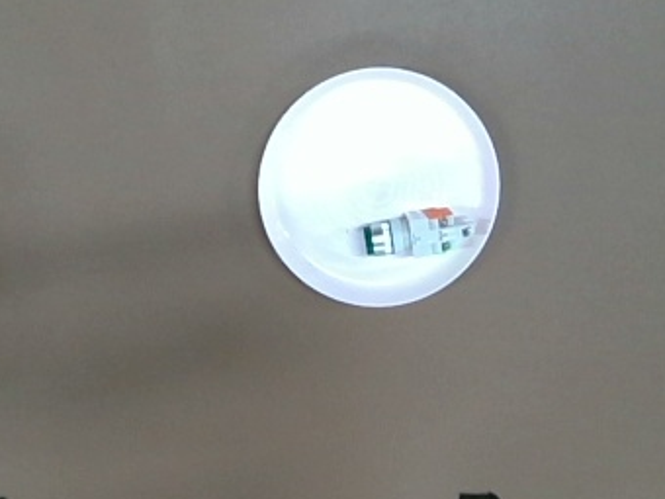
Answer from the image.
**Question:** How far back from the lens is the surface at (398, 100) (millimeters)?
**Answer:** about 582 millimeters

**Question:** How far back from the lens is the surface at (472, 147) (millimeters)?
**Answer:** about 588 millimeters

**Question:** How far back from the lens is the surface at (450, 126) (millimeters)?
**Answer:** about 586 millimeters

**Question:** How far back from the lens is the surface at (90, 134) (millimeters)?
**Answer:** about 586 millimeters

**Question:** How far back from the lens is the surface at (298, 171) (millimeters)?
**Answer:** about 590 millimeters

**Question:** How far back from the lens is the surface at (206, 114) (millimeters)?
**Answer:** about 585 millimeters

